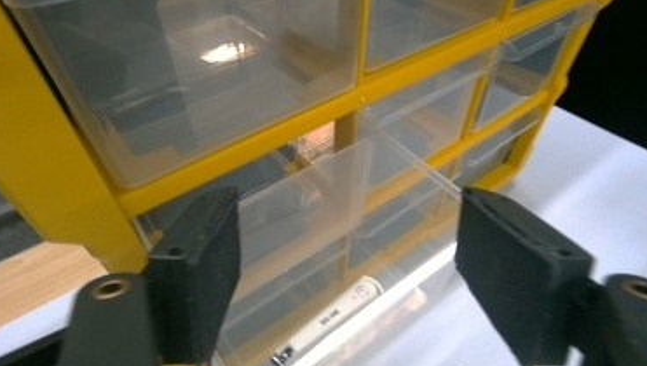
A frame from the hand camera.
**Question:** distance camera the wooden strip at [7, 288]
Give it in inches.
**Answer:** Depth: 14.4 inches.

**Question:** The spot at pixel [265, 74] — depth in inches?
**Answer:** Maybe 6.0 inches.

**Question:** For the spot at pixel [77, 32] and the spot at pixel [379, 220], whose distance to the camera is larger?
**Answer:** I'd go with the spot at pixel [379, 220].

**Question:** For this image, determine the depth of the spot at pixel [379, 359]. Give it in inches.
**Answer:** Depth: 12.0 inches.

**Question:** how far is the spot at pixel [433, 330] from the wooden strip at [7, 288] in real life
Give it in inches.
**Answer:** Around 16.3 inches.

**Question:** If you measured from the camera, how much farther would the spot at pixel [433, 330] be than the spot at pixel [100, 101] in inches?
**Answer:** 8.1 inches, approximately.

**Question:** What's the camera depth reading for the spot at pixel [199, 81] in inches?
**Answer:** Maybe 5.3 inches.

